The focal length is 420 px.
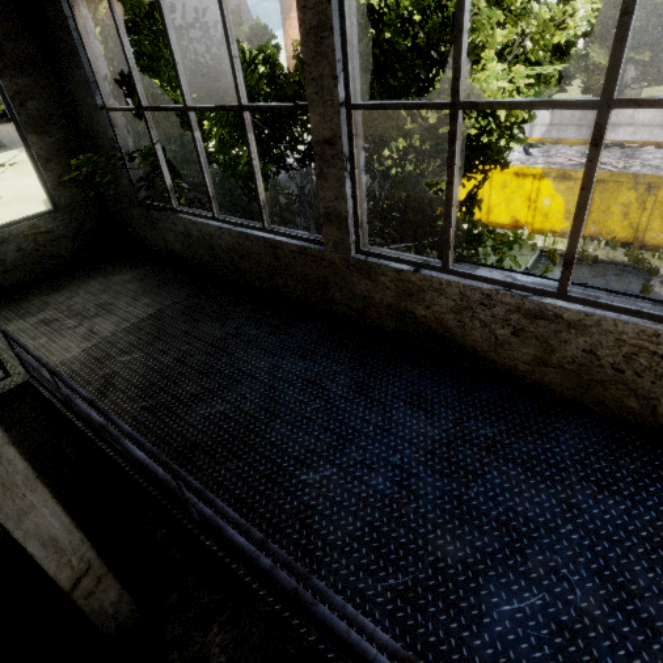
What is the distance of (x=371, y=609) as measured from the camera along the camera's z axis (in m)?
2.41

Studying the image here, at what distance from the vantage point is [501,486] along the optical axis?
9.66 feet

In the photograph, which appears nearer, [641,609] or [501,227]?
[641,609]

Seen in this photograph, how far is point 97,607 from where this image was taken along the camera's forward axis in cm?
556

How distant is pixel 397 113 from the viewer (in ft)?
20.4

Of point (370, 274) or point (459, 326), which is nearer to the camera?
point (459, 326)

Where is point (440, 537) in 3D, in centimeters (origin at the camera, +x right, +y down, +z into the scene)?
(70, 131, 270)

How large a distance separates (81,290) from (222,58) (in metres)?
12.9

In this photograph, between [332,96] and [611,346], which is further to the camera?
[332,96]

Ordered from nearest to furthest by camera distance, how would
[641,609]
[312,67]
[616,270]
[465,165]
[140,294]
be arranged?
[641,609], [312,67], [140,294], [465,165], [616,270]

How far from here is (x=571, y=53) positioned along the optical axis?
26048 millimetres

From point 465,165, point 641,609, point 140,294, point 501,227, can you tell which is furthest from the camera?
point 501,227

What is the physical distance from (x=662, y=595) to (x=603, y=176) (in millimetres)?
15655

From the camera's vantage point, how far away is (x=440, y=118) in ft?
26.7

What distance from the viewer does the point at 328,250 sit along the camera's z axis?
4.29 metres

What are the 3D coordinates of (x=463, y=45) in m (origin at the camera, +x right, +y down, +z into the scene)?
(0.86, -1.86, 2.68)

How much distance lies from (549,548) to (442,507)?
25.9 inches

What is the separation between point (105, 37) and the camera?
42.9ft

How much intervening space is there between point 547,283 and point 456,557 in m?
2.15

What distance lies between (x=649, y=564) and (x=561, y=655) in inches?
31.4

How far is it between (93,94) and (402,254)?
4.85 m

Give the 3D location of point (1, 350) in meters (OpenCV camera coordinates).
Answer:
(-3.96, 0.22, 5.07)

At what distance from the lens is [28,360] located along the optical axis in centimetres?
409
